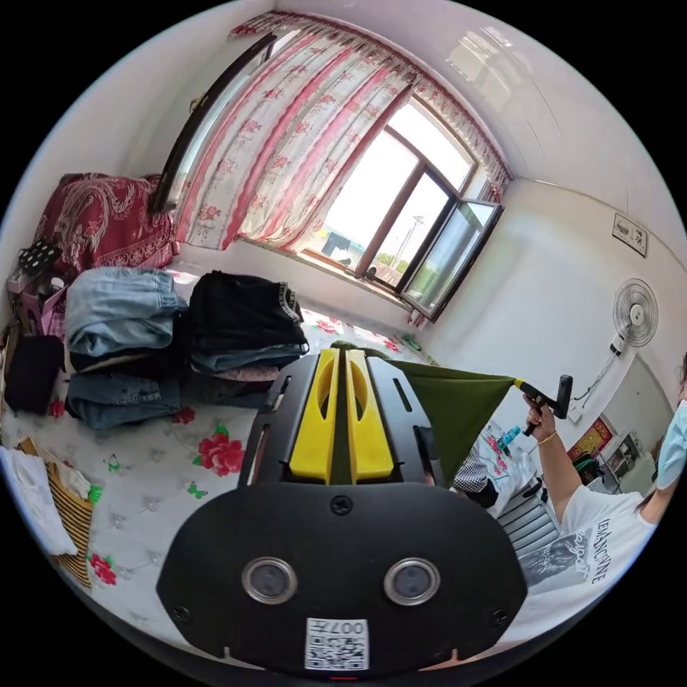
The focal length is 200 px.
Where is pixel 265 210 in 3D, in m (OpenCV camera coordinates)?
(-0.673, -1.168, 1.386)

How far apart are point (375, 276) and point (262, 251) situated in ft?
4.40

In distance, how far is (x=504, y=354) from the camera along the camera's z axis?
1.69m

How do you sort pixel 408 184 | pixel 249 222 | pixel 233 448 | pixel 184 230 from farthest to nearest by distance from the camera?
pixel 408 184, pixel 249 222, pixel 184 230, pixel 233 448

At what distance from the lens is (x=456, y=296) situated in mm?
2156

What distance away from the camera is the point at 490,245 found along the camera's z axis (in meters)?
1.76

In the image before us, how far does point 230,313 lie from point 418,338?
247.2cm

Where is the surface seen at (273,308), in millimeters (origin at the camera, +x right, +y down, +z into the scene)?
(-249, -140, 662)

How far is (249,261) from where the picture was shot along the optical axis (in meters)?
1.55

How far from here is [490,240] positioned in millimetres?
1756

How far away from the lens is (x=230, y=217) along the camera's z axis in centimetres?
124.1

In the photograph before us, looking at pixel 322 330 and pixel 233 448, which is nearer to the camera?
pixel 233 448

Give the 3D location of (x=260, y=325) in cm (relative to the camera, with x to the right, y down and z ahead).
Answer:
(-28.6, -7.9, 63.7)

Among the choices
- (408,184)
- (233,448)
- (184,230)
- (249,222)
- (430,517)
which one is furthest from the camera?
(408,184)

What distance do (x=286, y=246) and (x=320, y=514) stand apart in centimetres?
196.2

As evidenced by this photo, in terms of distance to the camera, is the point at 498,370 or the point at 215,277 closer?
the point at 215,277

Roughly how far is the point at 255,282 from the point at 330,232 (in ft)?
5.11

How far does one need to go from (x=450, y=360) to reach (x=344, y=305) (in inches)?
55.68

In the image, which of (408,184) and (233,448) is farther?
(408,184)

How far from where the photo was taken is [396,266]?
2351mm

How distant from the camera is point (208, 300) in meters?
0.56

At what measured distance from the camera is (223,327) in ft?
1.86

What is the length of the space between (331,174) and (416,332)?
2131 mm
